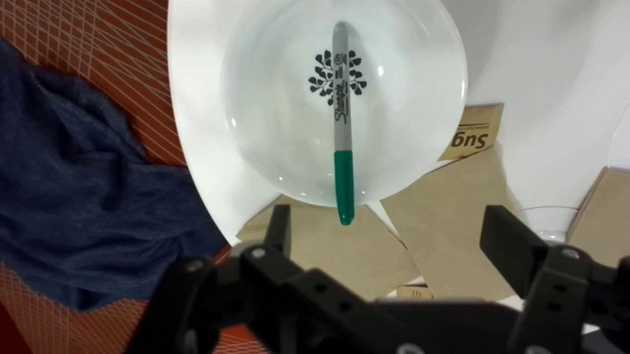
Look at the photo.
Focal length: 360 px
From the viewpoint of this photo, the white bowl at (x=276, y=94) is 0.26 m away.
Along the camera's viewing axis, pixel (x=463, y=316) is 0.09 m out.
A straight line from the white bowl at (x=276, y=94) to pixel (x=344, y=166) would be 0.07 m long.
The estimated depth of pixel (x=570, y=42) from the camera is 0.27 m.
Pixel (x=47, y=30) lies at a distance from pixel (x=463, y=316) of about 0.65 m.
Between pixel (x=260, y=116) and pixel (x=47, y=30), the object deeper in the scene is pixel (x=47, y=30).
